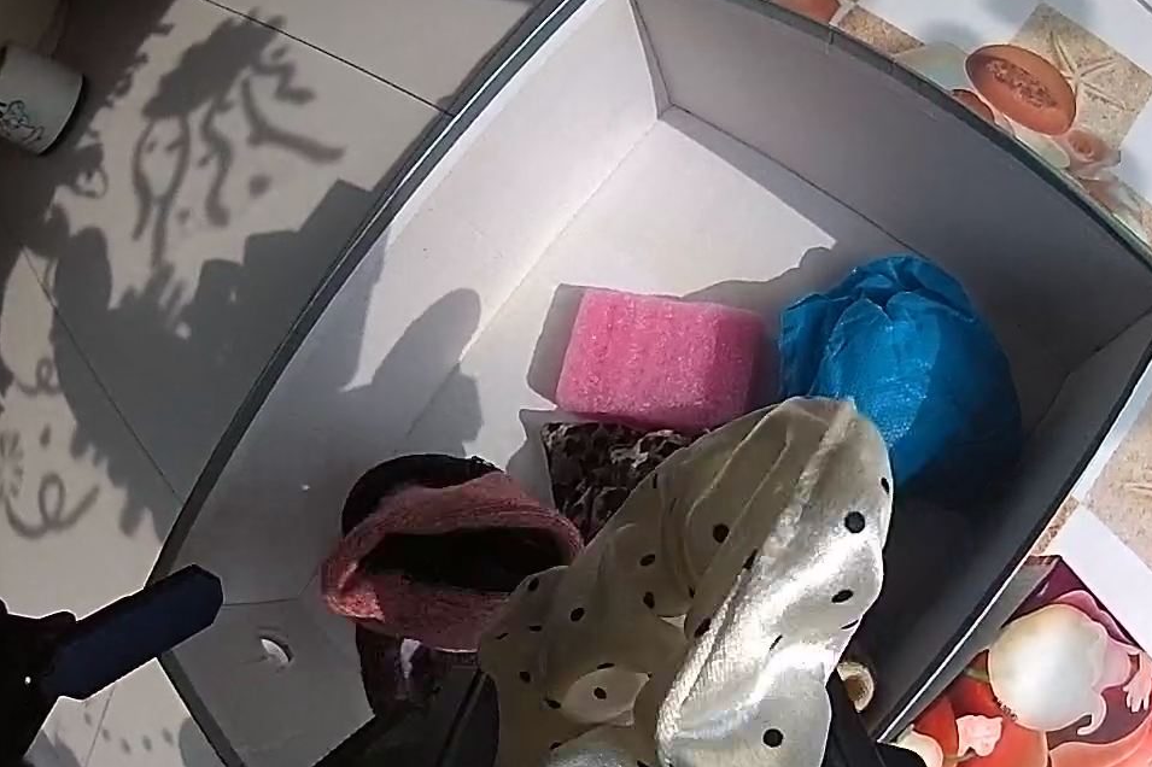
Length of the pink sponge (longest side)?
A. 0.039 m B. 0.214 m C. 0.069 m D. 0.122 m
C
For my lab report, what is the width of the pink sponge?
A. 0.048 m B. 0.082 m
A
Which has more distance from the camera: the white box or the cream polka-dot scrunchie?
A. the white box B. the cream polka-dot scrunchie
A
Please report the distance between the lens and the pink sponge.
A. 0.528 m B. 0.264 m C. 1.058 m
B
